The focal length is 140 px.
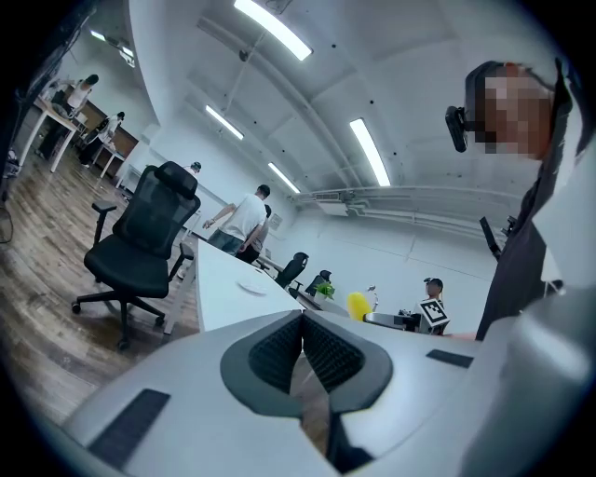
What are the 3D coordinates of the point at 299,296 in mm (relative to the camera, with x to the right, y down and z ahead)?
(-12, 522, 1236)

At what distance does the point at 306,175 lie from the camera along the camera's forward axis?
4.269 meters

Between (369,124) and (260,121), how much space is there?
2.757m

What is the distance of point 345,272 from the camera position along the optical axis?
10.538 feet

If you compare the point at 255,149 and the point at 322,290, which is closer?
the point at 322,290

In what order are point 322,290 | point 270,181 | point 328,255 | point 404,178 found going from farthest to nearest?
point 270,181
point 328,255
point 404,178
point 322,290

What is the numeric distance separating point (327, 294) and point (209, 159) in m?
4.938

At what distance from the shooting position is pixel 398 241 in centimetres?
272.9

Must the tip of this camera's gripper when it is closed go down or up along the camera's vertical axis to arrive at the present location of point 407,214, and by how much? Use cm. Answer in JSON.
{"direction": "up", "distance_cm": 54.6}

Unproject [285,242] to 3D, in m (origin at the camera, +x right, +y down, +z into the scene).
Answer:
(-0.585, 0.106, 5.360)

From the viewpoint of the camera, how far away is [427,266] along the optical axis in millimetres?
2094

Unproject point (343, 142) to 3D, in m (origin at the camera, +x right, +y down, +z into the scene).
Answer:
(0.934, -2.159, 2.663)

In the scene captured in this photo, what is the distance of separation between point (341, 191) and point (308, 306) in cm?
328.2

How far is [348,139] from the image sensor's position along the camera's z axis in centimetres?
253.0

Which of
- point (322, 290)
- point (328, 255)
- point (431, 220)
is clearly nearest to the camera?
point (322, 290)

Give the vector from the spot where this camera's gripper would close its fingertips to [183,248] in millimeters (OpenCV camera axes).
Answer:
(-759, 0, 643)

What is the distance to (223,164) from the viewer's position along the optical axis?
389.9cm

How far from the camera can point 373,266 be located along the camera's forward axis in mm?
2832

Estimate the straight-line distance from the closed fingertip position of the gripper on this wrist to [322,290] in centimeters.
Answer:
116.8

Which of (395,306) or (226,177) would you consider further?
(226,177)

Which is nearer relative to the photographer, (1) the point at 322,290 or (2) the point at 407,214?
(1) the point at 322,290

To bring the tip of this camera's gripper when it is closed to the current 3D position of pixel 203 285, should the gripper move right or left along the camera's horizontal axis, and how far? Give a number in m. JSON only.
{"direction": "left", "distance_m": 0.305}

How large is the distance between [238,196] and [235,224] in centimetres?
328.5

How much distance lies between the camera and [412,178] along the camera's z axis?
2465 millimetres

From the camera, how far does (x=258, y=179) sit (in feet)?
15.376

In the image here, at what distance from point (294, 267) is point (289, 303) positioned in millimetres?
1332

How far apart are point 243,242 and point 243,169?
12.198ft
